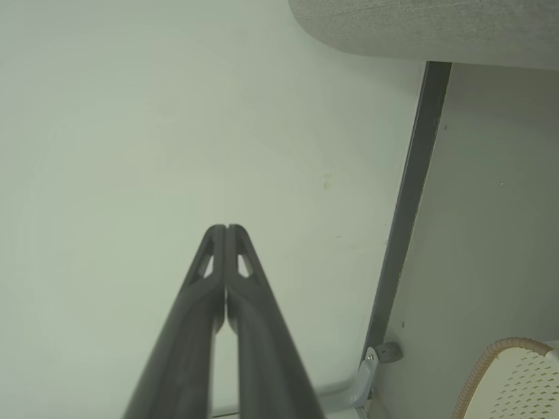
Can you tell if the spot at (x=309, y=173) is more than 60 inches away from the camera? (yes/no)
No.
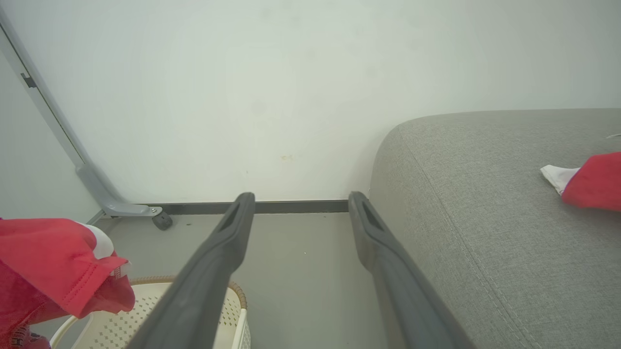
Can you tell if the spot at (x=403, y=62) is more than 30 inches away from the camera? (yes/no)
No.
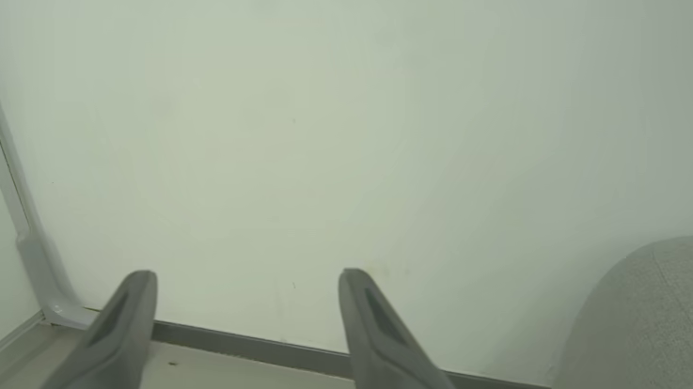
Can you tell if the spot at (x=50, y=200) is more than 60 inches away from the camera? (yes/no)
No.
